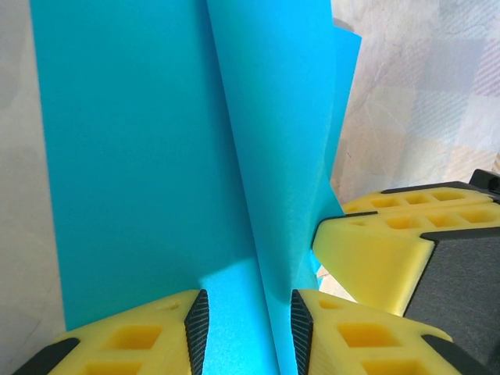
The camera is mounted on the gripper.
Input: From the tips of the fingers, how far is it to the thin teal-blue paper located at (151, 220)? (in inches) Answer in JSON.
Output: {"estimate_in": 1.6}
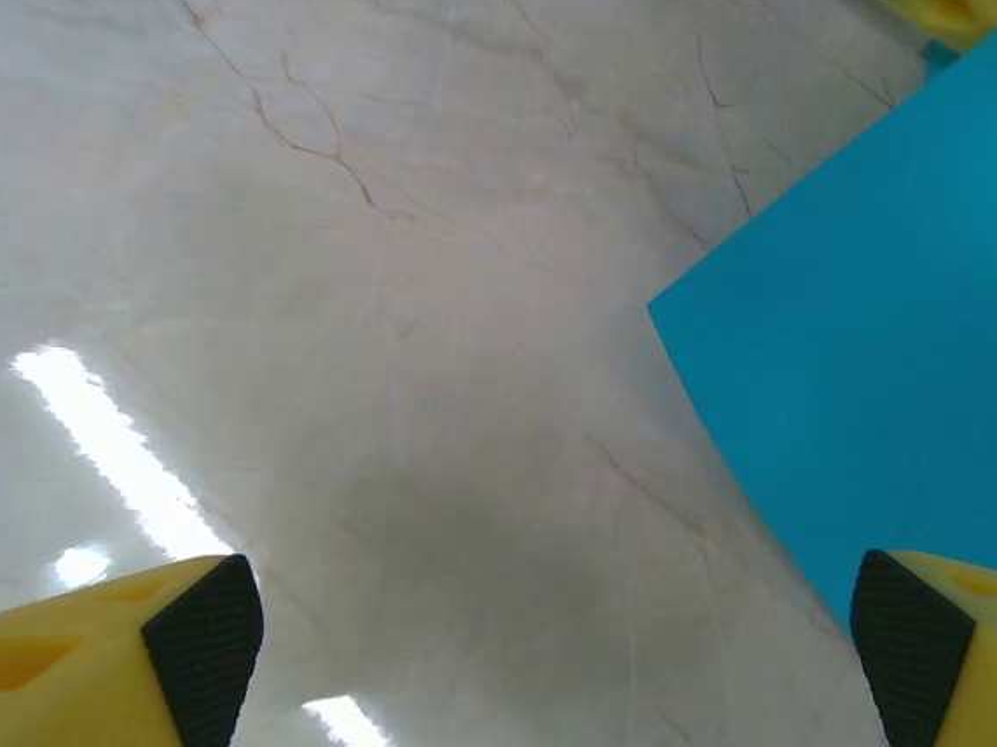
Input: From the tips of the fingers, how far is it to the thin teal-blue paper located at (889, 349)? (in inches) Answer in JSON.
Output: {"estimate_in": 3.3}
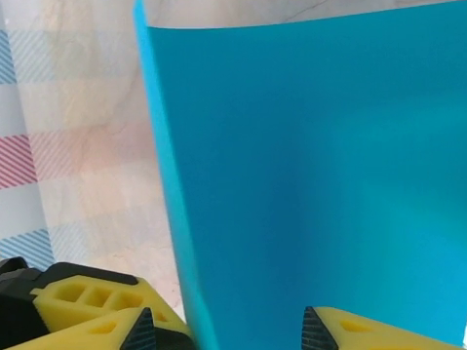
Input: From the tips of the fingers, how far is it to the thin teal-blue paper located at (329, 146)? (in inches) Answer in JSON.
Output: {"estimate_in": 2.7}
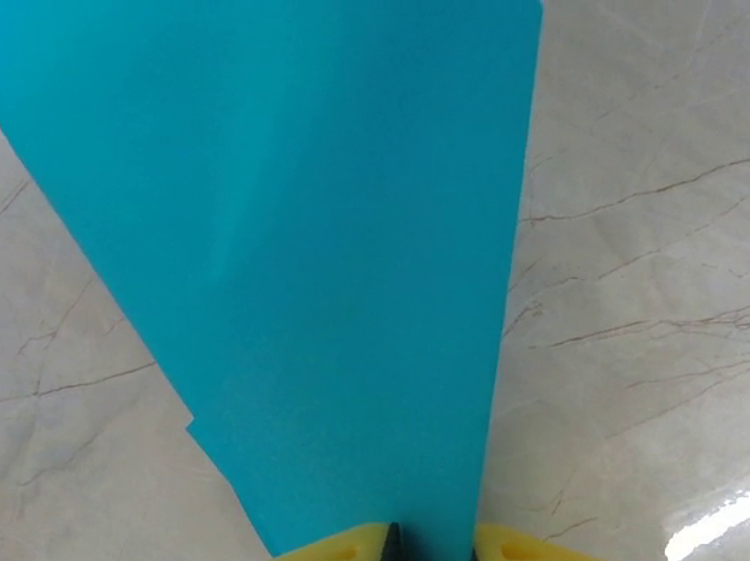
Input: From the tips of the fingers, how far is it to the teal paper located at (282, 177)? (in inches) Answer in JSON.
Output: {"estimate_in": 3.0}
